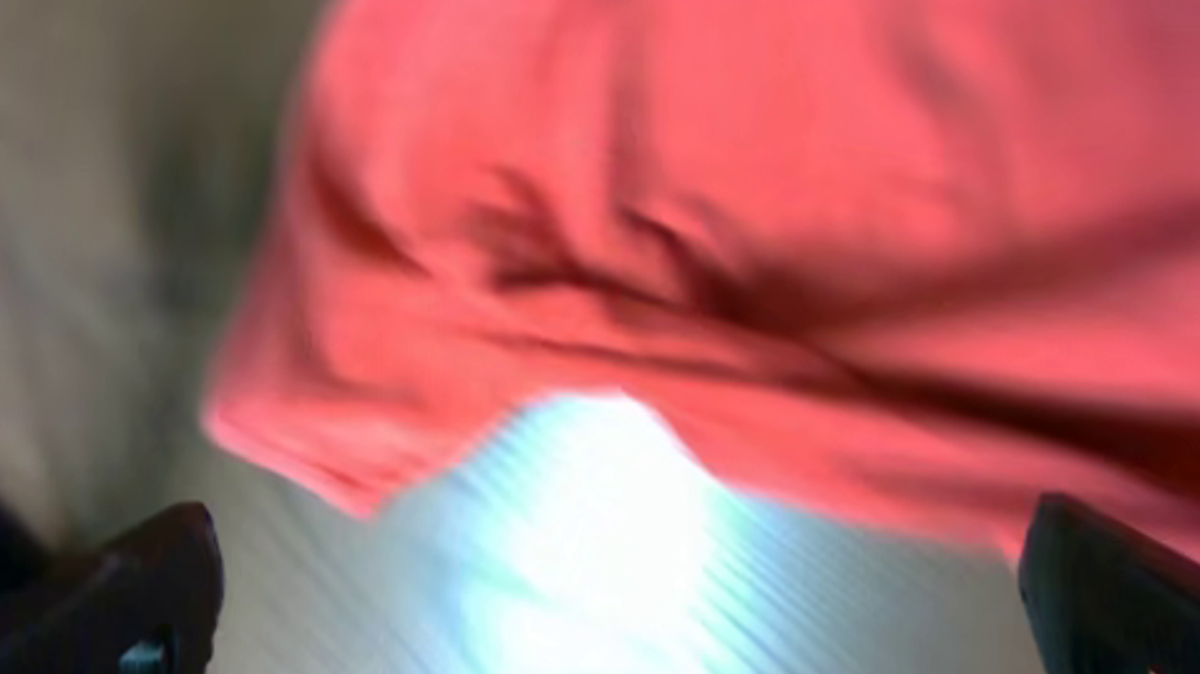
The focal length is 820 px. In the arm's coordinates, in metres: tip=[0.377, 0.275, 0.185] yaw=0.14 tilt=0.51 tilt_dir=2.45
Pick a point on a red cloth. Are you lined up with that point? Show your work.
Red cloth: pixel (869, 134)
Where the gripper would land: (818, 340)
Error right in the image ≈ 0.015 m
Error up in the image ≈ 0.069 m
Image right, in the arm's axes = (cos(yaw), sin(yaw)) = (cos(0.14), sin(0.14)) = (0.990, 0.140)
Image up, in the arm's axes = (-sin(yaw), cos(yaw)) = (-0.140, 0.990)
Move = error right * image right + error up * image up = 0.015 * (0.990, 0.140) + 0.069 * (-0.140, 0.990) = (0.005, 0.070) m
Target = tip + move = (0.377, 0.275) + (0.005, 0.070) = (0.382, 0.345) m
Length of the move = sqrt(0.005^2 + 0.070^2) = 0.070 m
Lined up (within 0.02 m)? 0.070 >= 0.02, so no
